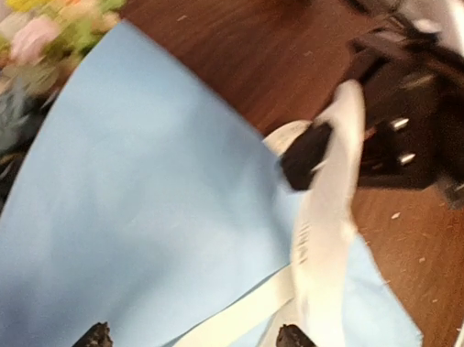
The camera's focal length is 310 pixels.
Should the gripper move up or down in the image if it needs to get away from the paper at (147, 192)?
down
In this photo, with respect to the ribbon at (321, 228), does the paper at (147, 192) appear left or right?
left
